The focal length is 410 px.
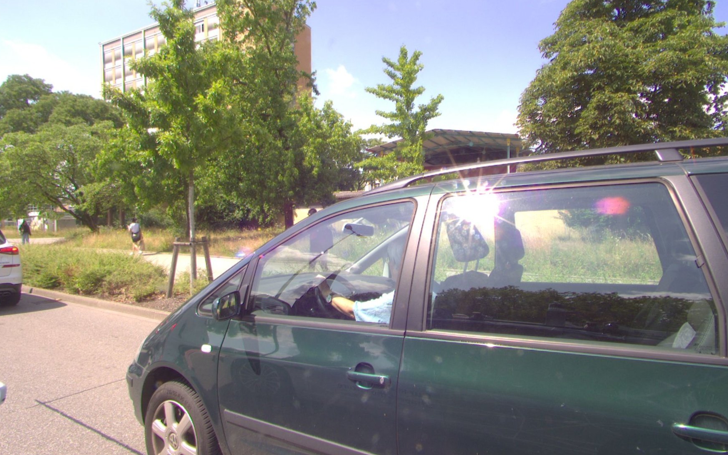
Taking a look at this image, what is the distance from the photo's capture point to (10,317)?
715 centimetres

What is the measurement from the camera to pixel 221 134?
318 inches

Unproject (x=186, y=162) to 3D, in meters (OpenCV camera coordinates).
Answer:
(-3.20, -1.13, 7.42)

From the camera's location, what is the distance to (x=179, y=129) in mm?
7818

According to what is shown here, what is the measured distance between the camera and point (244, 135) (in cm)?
852

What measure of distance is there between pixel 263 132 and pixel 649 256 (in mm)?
8265

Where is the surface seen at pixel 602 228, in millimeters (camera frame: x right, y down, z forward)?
(786, 5, 1340)

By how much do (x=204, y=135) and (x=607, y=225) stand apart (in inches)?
289

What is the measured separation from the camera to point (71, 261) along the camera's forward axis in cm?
972

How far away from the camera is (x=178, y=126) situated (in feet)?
25.6

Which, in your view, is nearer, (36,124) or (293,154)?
(293,154)

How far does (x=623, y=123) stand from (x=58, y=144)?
30.9 meters

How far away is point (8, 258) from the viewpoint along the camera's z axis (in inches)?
315

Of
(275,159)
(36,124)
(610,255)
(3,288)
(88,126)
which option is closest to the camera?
(610,255)

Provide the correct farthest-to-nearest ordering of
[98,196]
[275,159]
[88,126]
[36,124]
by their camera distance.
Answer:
[36,124]
[88,126]
[98,196]
[275,159]

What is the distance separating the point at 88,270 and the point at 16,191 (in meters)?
22.8

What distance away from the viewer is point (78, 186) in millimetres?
30389

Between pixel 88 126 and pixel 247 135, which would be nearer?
pixel 247 135

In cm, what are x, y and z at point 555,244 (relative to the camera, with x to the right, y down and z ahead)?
(64, 6, 136)

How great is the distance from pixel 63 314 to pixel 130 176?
12607 mm

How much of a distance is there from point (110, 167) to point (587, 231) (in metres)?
20.2

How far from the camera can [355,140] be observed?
1771 centimetres

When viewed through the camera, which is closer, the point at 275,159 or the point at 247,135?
the point at 247,135
